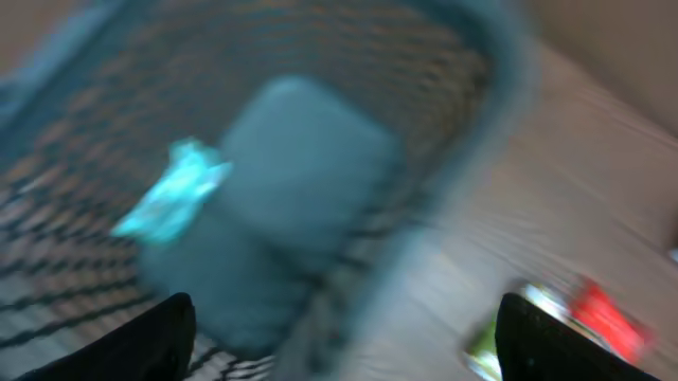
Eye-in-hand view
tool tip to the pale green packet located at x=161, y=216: 39 centimeters
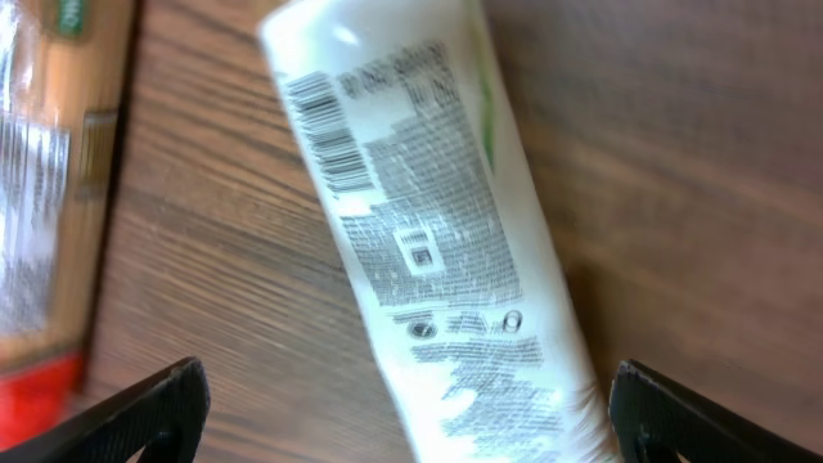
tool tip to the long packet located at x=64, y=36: 13 centimeters
